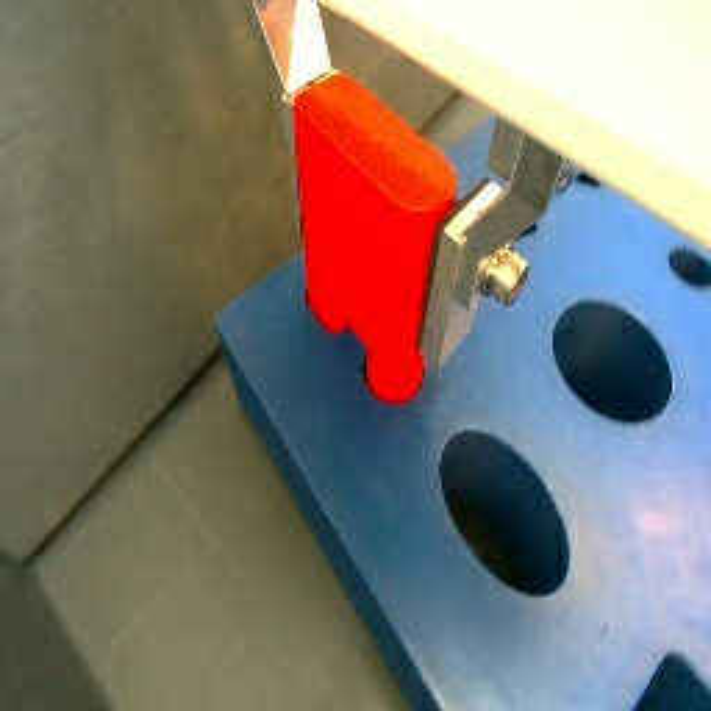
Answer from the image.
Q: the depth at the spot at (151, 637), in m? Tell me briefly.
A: The distance between the lens and the spot at (151, 637) is 0.167 m.
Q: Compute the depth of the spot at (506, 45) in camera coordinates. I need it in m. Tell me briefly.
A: The camera sees the spot at (506, 45) at a depth of 0.072 m.
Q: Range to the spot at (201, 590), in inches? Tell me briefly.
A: The camera sees the spot at (201, 590) at a depth of 6.9 in.
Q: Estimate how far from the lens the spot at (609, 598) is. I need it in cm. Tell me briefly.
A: The depth of the spot at (609, 598) is 12.4 cm.
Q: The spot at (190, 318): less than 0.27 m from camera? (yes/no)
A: yes
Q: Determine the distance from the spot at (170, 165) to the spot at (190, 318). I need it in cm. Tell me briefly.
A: The straight-line distance between the spot at (170, 165) and the spot at (190, 318) is 5.5 cm.
